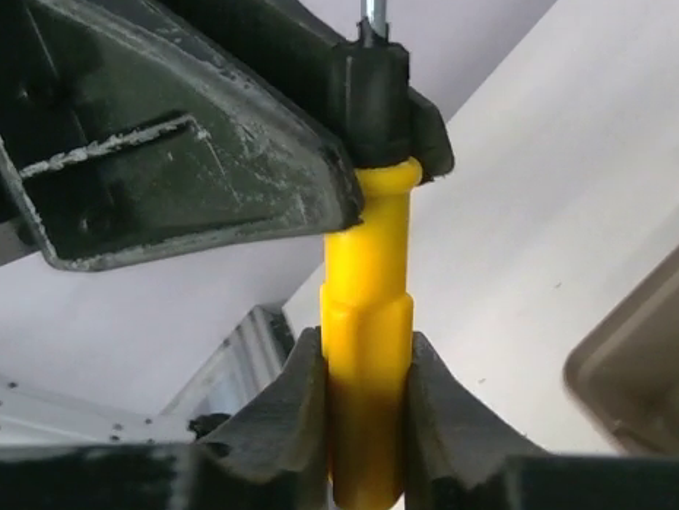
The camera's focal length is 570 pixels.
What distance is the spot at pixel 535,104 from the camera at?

63.0 centimeters

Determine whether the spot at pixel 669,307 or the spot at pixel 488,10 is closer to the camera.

the spot at pixel 669,307

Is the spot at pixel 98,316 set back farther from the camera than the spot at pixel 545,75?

yes

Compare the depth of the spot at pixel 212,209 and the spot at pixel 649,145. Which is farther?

the spot at pixel 649,145

